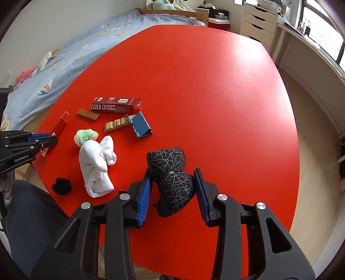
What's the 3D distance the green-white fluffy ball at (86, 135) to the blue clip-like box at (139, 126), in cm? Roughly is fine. 8
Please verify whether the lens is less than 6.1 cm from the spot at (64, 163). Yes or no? no
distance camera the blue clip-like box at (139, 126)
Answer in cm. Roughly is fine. 16
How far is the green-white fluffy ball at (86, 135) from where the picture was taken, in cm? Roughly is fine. 16
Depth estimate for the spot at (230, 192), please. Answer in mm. 127
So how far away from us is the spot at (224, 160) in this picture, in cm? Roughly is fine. 14
